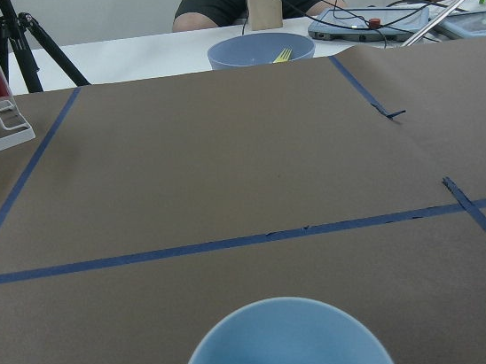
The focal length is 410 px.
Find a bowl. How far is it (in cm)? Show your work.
Location: (256, 48)
Endpoints: (207, 55), (313, 42)
Size in pixels = √((313 - 207)² + (55 - 42)²) = 107 px
Real size ≈ 19.7 cm
Distance = focal length × real size / size in pixels = 410 × 19.7 / 107 = 75.5 cm
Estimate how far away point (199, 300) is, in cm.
28.1
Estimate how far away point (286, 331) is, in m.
0.197
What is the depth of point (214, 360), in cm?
18.0
